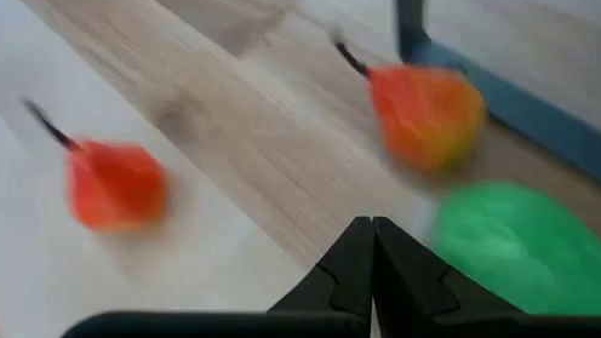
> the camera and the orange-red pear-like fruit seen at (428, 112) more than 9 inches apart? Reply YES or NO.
NO
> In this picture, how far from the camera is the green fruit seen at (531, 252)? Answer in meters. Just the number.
0.098
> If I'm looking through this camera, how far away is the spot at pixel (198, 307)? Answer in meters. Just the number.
0.132
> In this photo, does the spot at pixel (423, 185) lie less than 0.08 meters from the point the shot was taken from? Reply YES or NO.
NO
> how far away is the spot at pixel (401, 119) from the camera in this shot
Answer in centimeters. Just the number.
11.3
